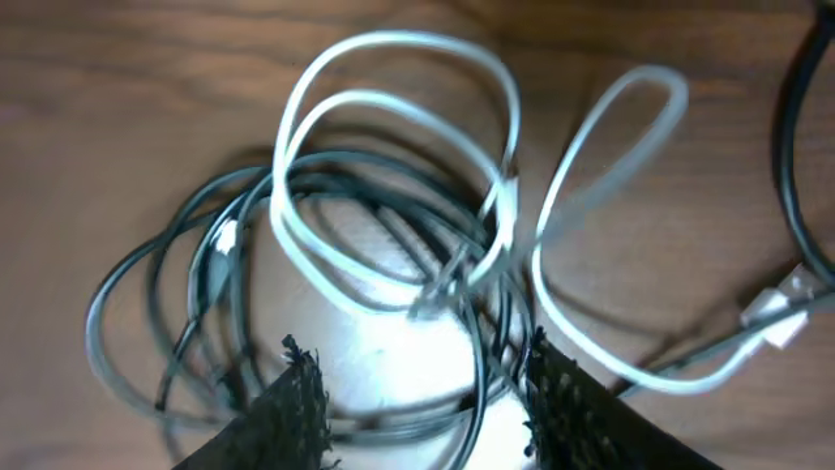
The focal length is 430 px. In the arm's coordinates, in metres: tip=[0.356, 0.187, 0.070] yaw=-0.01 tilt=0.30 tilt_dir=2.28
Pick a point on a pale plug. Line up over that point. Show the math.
Pale plug: pixel (780, 303)
Spot straight below the gripper: (453, 280)
Gap right in the image ≈ 0.116 m
Gap up in the image ≈ -0.001 m
Image right, in the arm's axes = (cos(yaw), sin(yaw)) = (cos(-0.01), sin(-0.01)) = (1.000, -0.010)
Image up, in the arm's axes = (-sin(yaw), cos(yaw)) = (0.010, 1.000)
Move = gap right × image right + gap up × image up = 0.116 × (1.000, -0.010) + (-0.001) × (0.010, 1.000) = (0.116, -0.002) m
Target = tip + move = (0.356, 0.187) + (0.116, -0.002) = (0.472, 0.185) m
Length of the move = √(0.116² + (-0.002)²) = 0.116 m
Lined up already (within 0.02 m)? 0.116 ≥ 0.02, so no
